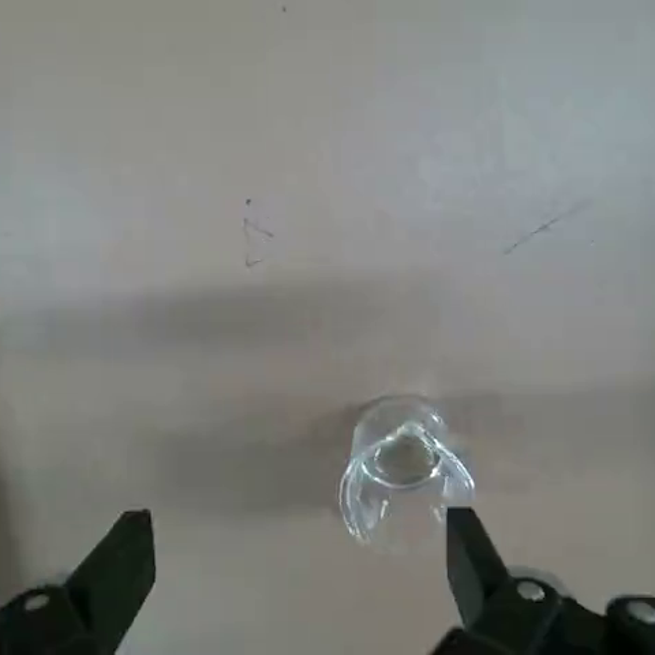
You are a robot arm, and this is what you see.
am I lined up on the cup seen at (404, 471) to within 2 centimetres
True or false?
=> false
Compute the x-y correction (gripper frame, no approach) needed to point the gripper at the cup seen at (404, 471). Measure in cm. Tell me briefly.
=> It's 4.3 centimetres right and 2.6 centimetres down.
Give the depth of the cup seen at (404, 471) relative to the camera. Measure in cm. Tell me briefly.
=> Maybe 25.7 centimetres.
